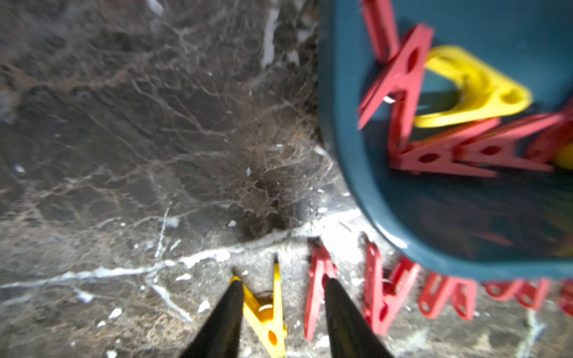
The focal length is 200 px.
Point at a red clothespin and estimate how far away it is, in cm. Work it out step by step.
Position in the image: (323, 269)
Edges: (309, 340), (327, 250)
Size in the image = sqrt((327 - 309)^2 + (340 - 250)^2) = 92 px
Actual size: about 5.6 cm
Distance = focal length * actual size / size in the image = 200 * 5.6 / 92 = 12.2 cm
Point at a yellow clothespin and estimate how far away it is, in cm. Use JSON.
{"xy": [492, 96], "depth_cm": 9.6}
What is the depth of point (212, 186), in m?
0.115
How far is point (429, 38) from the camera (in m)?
0.092
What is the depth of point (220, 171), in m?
0.113
